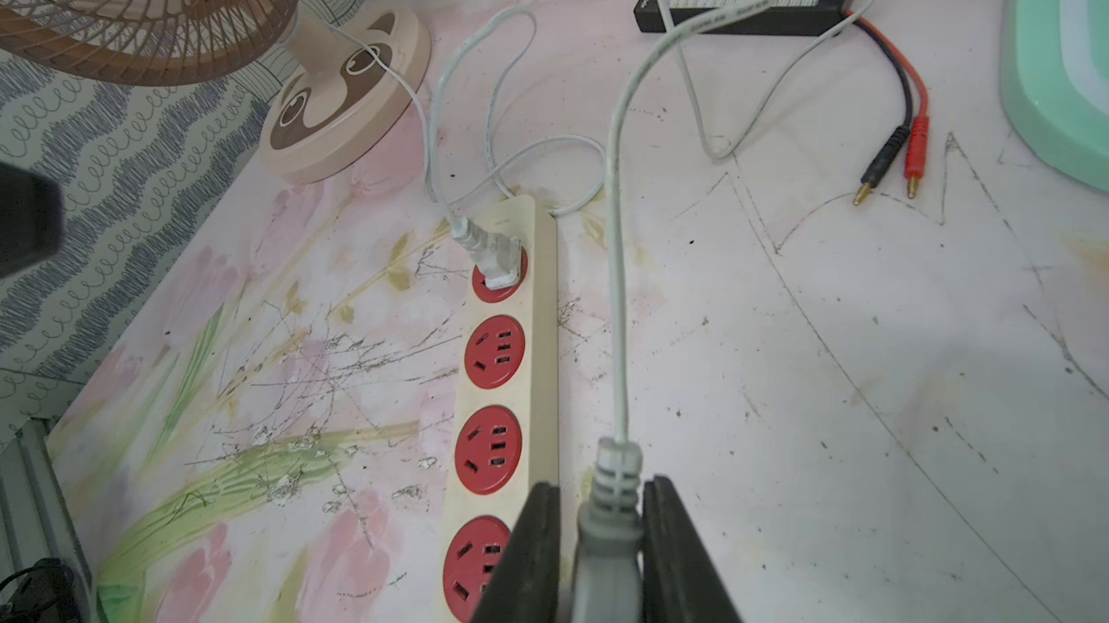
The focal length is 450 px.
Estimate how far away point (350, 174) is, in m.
0.432
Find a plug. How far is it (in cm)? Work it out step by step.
Position in the image: (497, 250)
Opposite edges: (475, 223), (516, 284)
Span in the image = √((516 - 475)² + (284 - 223)²) = 73 px
Physical span ≈ 3.9 cm
Depth = focal length × physical span / span in the image = 450 × 3.9 / 73 = 24.0 cm
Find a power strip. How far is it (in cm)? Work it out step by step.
Position in the image: (506, 387)
Opposite edges: (452, 423), (557, 433)
Span in the image = √((557 - 452)² + (433 - 423)²) = 105 px
Physical span ≈ 5.4 cm
Depth = focal length × physical span / span in the image = 450 × 5.4 / 105 = 23.1 cm
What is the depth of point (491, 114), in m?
0.380
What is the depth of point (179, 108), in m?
0.515
